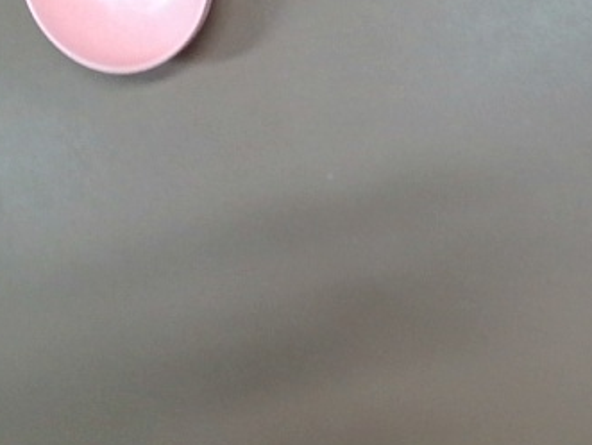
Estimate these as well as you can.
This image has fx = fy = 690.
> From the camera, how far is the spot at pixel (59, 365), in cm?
63.8 cm.
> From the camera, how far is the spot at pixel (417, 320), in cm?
55.4 cm.
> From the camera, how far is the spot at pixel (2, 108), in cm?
60.0 cm.
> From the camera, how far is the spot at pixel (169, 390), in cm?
61.9 cm.
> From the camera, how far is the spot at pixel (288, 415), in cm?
59.8 cm.
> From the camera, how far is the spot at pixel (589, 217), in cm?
50.7 cm.
